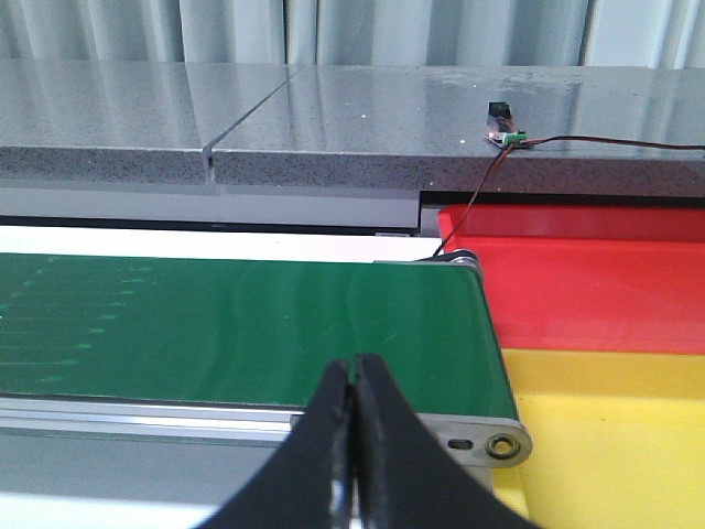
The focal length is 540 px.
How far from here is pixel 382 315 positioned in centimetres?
33.5

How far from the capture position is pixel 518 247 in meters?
0.57

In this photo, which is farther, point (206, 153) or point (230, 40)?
point (230, 40)

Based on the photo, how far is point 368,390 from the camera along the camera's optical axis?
0.318 feet

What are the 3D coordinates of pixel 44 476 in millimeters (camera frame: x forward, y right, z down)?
(315, -175, 129)

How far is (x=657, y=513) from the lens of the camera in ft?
0.94

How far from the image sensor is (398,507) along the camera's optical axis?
65 mm

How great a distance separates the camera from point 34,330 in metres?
0.33

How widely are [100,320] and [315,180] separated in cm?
28.5

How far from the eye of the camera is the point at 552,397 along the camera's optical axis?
14.42 inches

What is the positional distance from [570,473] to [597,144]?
37.7cm

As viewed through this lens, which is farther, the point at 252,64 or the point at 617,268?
the point at 252,64

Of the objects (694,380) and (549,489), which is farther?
(694,380)

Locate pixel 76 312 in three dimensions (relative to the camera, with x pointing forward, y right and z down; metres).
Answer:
(0.342, -0.170, 0.038)

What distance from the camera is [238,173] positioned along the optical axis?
57.0cm

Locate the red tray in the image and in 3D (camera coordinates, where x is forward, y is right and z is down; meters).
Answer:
(595, 292), at (0.489, 0.221, 0.037)

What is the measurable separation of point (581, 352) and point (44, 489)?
0.34 metres

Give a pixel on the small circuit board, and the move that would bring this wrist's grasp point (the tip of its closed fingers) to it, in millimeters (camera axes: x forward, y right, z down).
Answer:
(509, 137), offset (433, 159, -147)

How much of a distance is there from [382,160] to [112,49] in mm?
987
